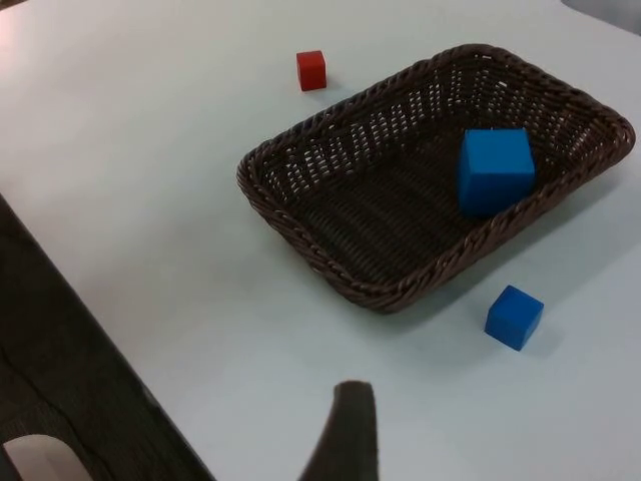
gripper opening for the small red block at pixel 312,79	28 mm
